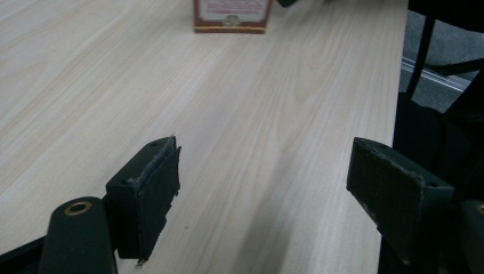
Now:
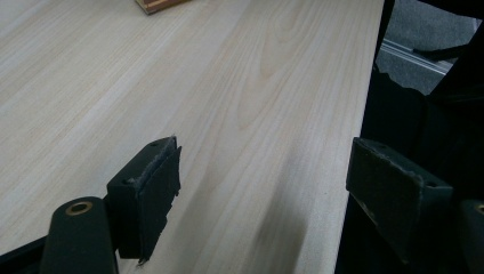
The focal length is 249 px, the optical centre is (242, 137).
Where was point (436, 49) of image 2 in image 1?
[447, 64]
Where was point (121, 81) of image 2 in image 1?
[171, 105]
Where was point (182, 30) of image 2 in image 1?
[222, 57]
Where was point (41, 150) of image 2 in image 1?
[105, 169]
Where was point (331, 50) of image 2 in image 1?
[359, 76]
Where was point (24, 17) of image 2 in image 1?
[84, 47]
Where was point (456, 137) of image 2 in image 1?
[477, 157]
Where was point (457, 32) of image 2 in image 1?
[467, 47]
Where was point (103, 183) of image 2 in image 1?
hidden
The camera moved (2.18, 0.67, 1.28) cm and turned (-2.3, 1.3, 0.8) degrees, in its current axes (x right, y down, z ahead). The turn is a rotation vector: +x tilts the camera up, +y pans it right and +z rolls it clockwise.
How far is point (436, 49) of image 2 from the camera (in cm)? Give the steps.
Match in image 1: (447, 64)
Lens distortion: small
With the camera's turn undone = (447, 64) rotated by (2.3, -1.3, -0.8) degrees = (439, 52)
Shift in x = 439 - 436 = 3 px, too small to triangulate
Estimated depth ≈ 119.9 cm
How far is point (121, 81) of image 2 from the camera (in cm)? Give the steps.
Match in image 1: (171, 105)
Lens distortion: small
With the camera's turn undone = (171, 105) rotated by (2.3, -1.3, -0.8) degrees = (164, 96)
Shift in x = 164 - 121 = 43 px
Pixels from centre = 164 - 242 = -78 px
Depth = (focal length × move right - pixels from centre × move ahead) / shift = (249 × 2.18 - (-78) × 1.28) / 43 = (542.82 - (-99.84)) / 43 = 642.66 / 43 = 14.9 cm
